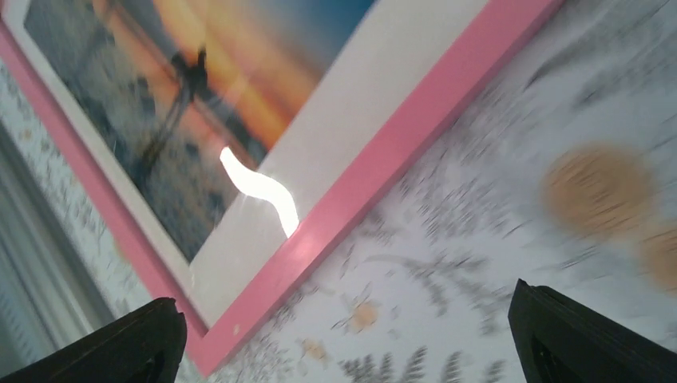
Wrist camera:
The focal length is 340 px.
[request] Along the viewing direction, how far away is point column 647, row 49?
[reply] 13.9 cm
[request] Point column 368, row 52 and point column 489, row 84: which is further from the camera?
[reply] point column 368, row 52
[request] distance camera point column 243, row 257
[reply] 23.7 cm
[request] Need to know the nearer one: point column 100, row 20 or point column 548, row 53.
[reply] point column 548, row 53
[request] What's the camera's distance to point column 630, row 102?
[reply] 14.3 cm
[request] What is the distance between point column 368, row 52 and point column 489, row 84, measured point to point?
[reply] 6.8 cm
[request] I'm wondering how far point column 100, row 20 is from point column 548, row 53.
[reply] 34.0 cm
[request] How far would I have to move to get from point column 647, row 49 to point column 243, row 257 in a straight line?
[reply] 23.9 cm
